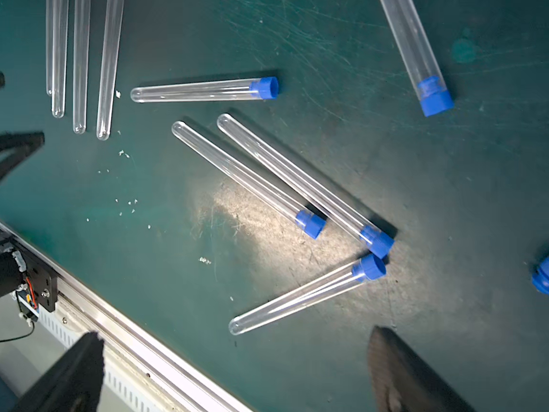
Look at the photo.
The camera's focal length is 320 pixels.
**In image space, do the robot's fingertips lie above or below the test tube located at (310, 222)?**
below

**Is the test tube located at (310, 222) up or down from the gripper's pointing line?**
down

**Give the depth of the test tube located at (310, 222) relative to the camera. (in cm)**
24.2

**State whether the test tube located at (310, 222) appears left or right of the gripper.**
right

